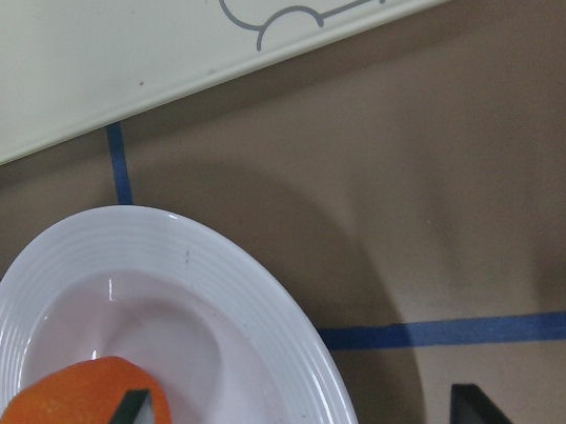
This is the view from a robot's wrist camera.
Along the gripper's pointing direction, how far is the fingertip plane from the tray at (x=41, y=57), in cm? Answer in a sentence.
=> In the gripper's forward direction, the gap from the tips to the tray at (x=41, y=57) measures 13.4 cm.
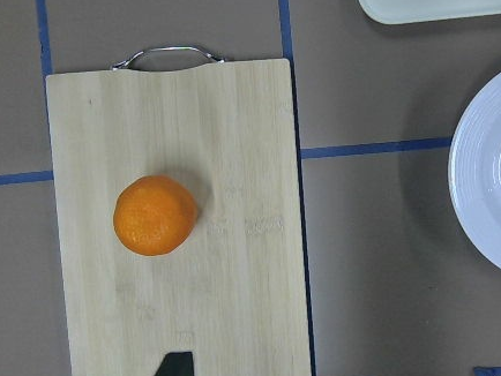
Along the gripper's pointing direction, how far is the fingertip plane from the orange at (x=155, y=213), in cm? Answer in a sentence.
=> In the gripper's forward direction, the gap from the tips to the orange at (x=155, y=213) measures 30.5 cm.
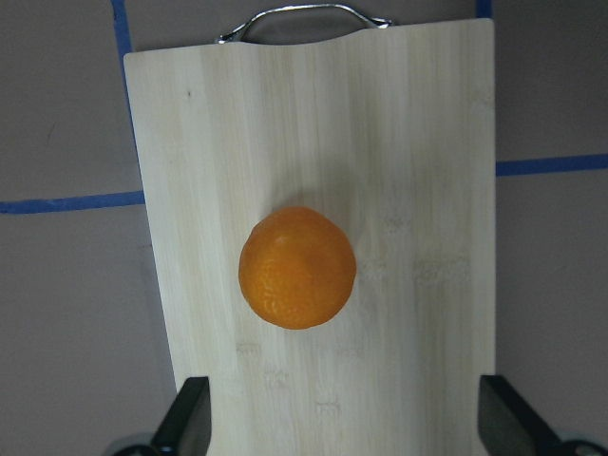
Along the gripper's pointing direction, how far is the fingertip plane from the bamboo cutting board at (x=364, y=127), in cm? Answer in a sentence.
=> In the gripper's forward direction, the gap from the tips to the bamboo cutting board at (x=364, y=127) measures 14.3 cm.
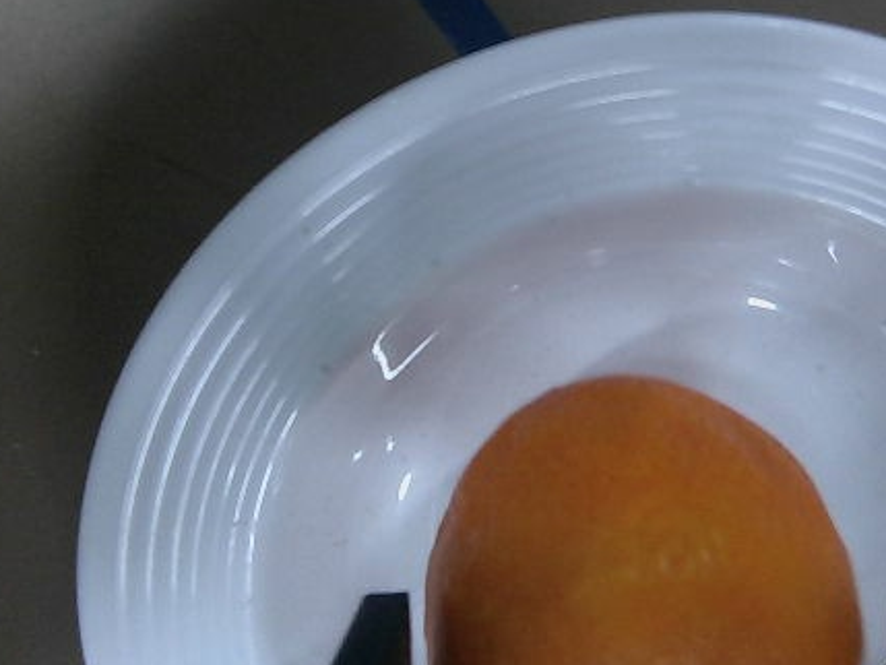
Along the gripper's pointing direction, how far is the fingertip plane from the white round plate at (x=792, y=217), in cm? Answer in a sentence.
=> In the gripper's forward direction, the gap from the tips to the white round plate at (x=792, y=217) measures 2.5 cm.
